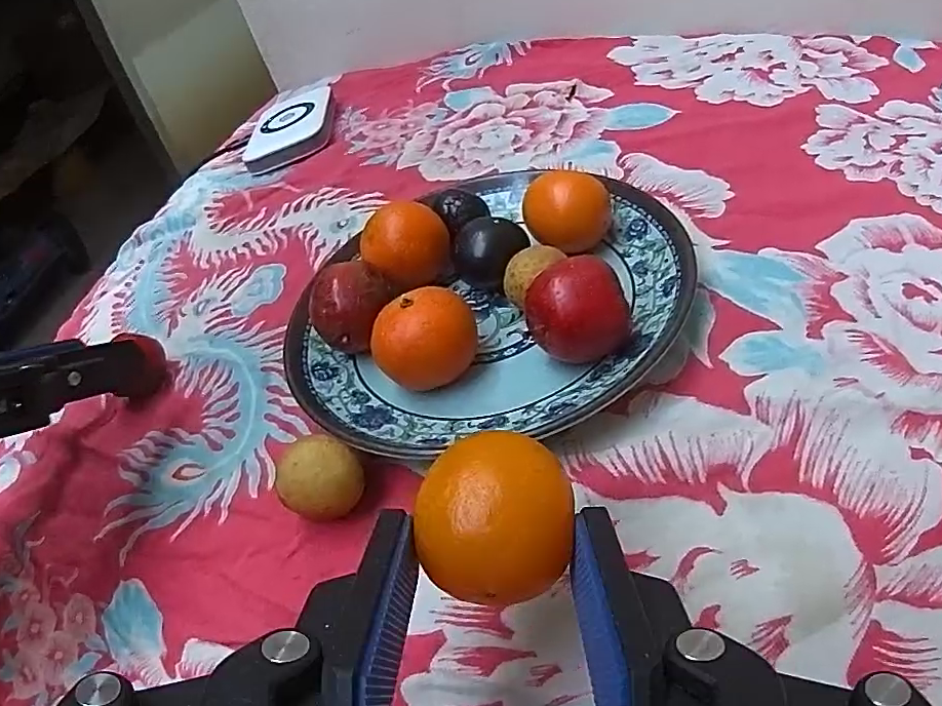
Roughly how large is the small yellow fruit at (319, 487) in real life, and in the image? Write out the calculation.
Real span: about 2.5 cm
Edges: (319, 434), (319, 520)
Apparent span = 520 - 434 = 86 px
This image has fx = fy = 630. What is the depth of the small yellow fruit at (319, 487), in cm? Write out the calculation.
Depth = focal length * real span / apparent span = 630 * 2.5 / 86 = 18.3 cm
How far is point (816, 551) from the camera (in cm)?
13.9
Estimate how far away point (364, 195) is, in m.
0.317
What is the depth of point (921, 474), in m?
0.141
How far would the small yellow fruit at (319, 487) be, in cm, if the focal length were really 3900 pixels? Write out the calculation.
Depth = focal length * real span / apparent span = 3900 * 2.5 / 86 = 113.4 cm
